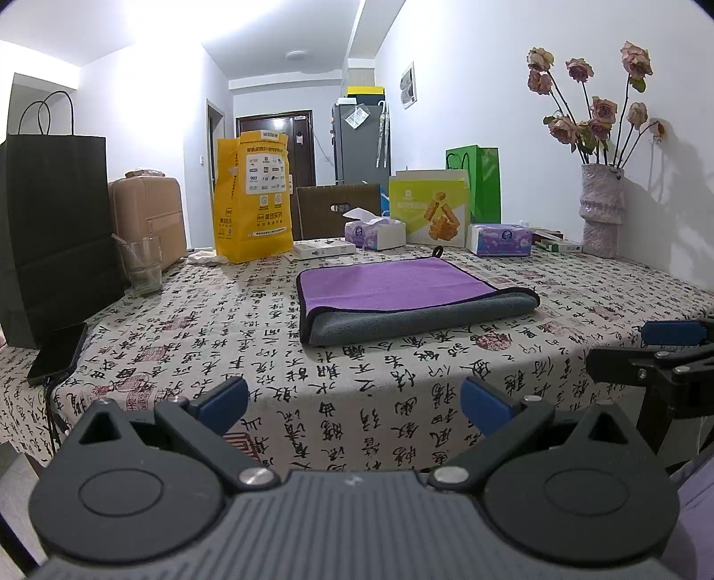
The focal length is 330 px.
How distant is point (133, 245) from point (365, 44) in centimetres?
368.3

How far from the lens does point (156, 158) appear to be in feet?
7.665

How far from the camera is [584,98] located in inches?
27.60

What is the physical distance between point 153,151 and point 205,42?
155.5 cm

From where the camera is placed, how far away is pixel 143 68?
1.967 metres

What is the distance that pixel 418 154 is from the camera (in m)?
2.386

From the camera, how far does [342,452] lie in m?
0.280

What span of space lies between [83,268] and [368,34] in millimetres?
3551

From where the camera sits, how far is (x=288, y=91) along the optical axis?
428.4cm

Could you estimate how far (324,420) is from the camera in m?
0.265

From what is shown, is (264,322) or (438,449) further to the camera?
(264,322)

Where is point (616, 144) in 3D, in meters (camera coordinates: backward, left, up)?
(-0.602, -0.685, 0.403)

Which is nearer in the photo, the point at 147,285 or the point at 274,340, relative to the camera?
the point at 274,340

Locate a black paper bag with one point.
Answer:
[53, 232]

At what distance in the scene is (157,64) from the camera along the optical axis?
2125 millimetres

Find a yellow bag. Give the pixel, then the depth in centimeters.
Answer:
(252, 201), 71.1 centimeters

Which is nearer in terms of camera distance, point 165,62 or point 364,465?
point 364,465

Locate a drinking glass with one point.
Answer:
(141,268)

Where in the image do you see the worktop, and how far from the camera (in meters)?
[250,357], 0.321 meters

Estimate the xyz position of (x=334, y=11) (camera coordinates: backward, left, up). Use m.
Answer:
(-2.345, 0.212, 2.792)

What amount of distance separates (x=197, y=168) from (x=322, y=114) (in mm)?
2371
